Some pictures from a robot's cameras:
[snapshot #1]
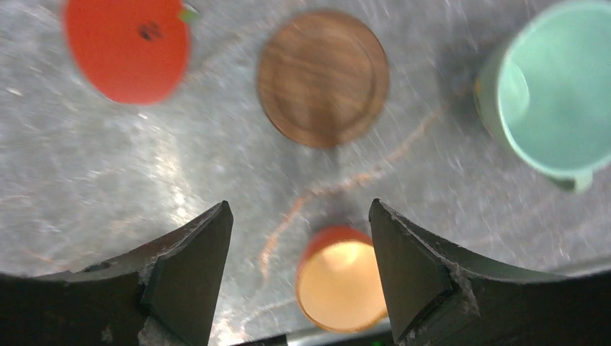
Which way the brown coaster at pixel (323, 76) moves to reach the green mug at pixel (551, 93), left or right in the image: right.
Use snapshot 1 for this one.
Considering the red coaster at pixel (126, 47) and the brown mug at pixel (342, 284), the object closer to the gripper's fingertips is the brown mug.
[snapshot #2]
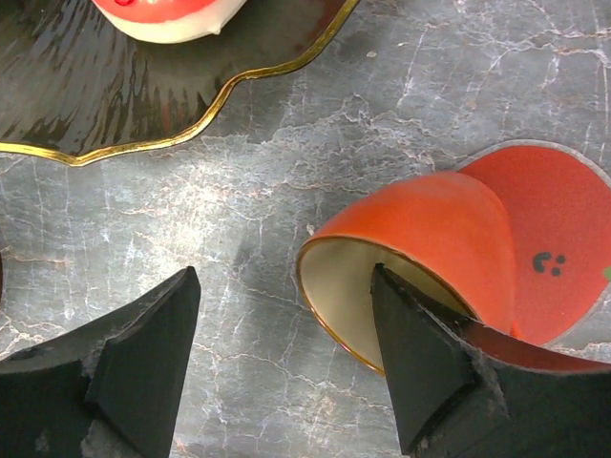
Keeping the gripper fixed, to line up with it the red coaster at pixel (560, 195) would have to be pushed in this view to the left.
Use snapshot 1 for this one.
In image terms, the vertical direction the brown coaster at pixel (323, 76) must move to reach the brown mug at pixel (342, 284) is down.
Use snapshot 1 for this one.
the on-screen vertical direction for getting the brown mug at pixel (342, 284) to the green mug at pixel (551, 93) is up
